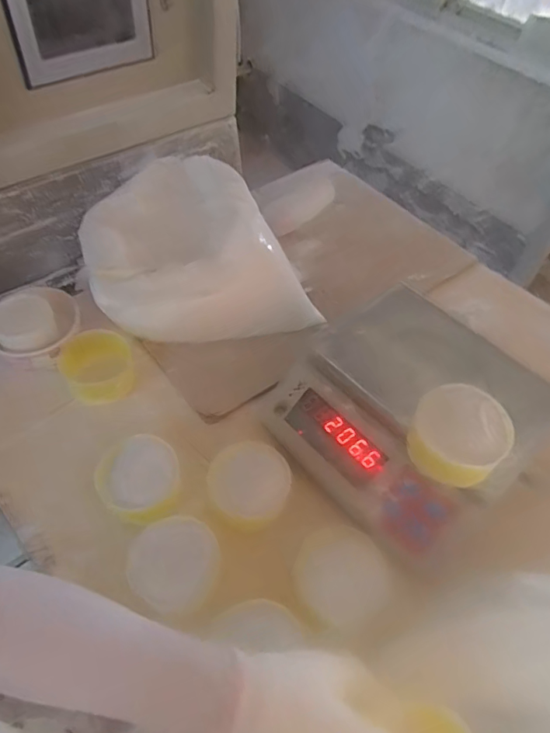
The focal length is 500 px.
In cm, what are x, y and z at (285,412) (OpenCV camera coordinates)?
(1.3, 5.8, 62.5)

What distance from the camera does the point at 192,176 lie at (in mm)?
713

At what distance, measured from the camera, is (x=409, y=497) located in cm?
54.2

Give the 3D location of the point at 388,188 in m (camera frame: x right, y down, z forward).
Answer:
(0.520, -0.815, 2.290)

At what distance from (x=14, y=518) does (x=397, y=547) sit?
0.427m

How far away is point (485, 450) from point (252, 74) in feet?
7.226

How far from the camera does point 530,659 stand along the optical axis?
377 mm

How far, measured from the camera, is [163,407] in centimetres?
66.0

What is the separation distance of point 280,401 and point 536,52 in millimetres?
1592

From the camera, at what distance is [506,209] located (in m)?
1.889

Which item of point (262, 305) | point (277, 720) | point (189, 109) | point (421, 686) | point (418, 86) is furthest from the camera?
point (418, 86)

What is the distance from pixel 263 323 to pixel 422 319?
224 millimetres

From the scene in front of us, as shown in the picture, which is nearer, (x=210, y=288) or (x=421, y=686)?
(x=421, y=686)

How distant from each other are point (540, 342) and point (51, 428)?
70.9 centimetres

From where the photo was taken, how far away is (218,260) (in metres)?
0.605

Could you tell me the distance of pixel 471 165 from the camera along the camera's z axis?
1955 mm

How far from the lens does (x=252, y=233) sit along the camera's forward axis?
0.684m

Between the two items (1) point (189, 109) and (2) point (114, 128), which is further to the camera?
(1) point (189, 109)

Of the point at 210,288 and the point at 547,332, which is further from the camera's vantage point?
the point at 547,332

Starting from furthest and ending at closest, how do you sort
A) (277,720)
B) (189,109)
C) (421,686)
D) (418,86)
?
(418,86) > (189,109) > (421,686) > (277,720)

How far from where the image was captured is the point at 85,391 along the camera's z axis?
0.653m

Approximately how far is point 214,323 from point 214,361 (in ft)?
0.187

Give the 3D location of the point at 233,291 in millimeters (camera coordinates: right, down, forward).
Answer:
(-54, -97, 651)
